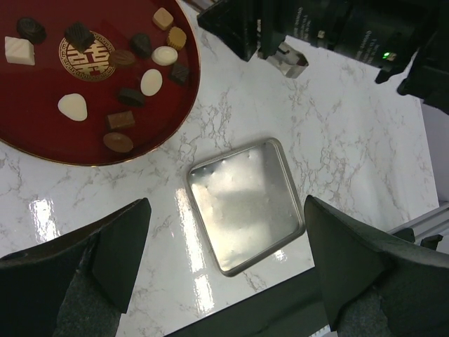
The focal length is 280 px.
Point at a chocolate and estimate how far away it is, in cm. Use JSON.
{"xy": [151, 82], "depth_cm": 38.3}
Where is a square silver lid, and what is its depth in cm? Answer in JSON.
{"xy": [249, 218], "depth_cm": 46.1}
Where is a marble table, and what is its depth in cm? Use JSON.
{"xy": [365, 134], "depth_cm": 60.8}
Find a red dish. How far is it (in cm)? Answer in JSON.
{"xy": [42, 134], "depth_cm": 33.6}
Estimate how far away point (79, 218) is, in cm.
35.1
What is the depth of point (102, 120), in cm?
36.7
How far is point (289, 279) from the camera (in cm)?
48.9
